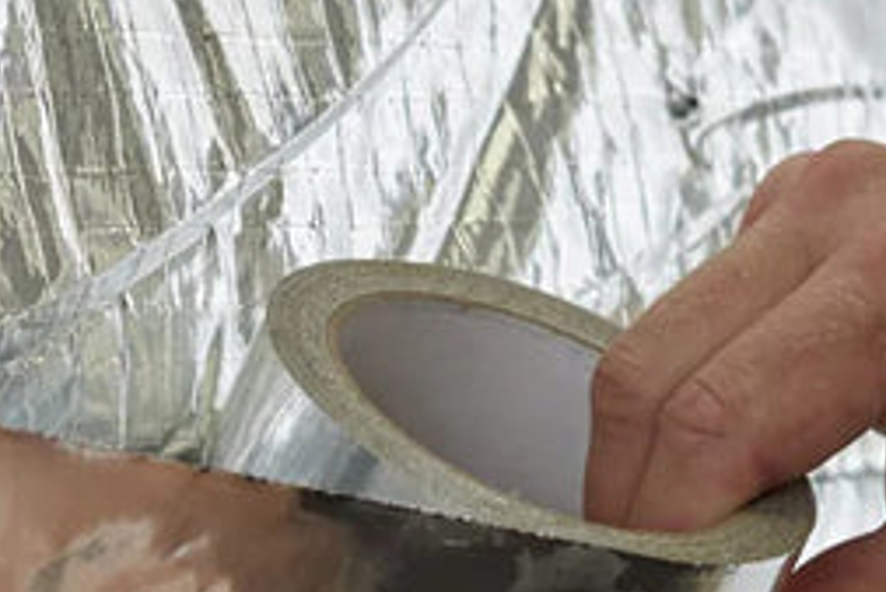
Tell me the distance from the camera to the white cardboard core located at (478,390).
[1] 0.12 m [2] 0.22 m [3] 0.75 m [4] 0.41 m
3
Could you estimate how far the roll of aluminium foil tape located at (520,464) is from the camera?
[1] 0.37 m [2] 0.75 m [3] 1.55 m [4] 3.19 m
2
